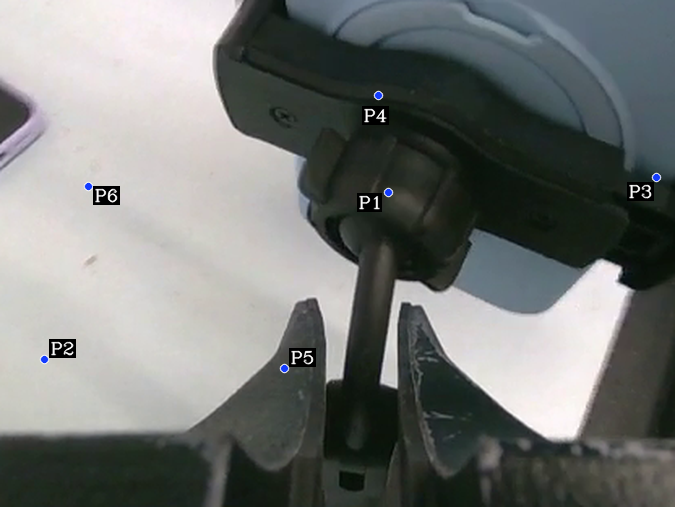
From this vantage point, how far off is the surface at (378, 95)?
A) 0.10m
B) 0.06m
A
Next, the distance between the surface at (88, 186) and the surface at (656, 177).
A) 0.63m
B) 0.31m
B
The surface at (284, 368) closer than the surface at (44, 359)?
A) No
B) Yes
B
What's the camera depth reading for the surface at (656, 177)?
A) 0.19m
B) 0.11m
B
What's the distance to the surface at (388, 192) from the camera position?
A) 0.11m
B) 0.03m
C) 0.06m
A
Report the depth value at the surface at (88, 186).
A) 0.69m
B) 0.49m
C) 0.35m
C
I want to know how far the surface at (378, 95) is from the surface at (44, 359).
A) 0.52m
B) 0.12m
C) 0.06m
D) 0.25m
D
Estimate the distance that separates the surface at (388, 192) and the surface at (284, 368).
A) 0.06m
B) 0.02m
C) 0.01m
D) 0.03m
D
